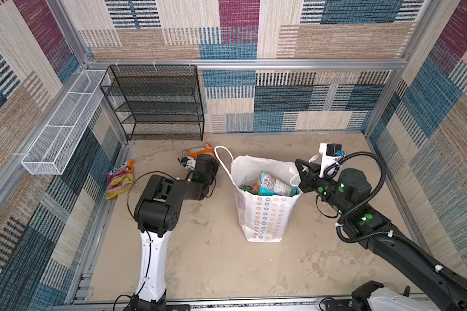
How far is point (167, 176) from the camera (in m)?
0.642
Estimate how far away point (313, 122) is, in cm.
125.7
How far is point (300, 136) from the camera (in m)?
1.237
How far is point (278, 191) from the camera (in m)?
0.822
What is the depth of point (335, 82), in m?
1.088
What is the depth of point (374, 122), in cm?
123.3
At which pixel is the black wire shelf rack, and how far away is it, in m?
(151, 102), 1.132 m
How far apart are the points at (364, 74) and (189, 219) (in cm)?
92.3
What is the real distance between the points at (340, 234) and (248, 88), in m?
0.721
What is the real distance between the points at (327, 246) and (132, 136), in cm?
91.8
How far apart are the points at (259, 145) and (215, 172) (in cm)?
29.5
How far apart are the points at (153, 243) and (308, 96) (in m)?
0.888
